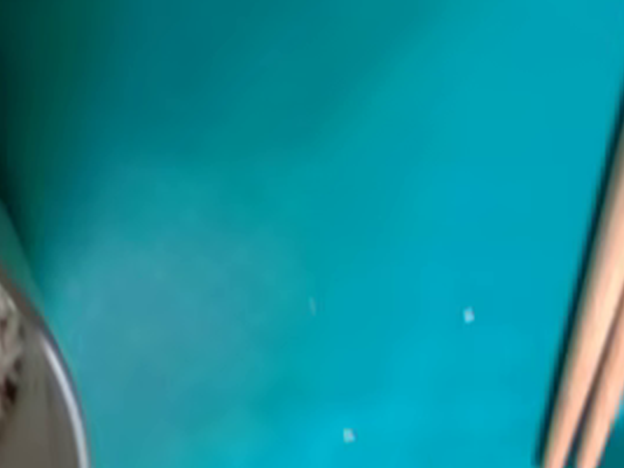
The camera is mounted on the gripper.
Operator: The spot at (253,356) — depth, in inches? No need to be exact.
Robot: The spot at (253,356) sits about 6 inches away.
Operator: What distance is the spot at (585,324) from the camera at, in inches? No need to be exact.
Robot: Somewhere near 6 inches.
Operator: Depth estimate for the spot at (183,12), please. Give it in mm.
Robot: I'd say 117 millimetres.
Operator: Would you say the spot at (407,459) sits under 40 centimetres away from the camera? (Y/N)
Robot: Y.
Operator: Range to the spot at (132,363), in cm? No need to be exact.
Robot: Roughly 14 centimetres from the viewpoint.
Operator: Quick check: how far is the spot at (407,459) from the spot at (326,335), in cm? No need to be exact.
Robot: approx 4 centimetres
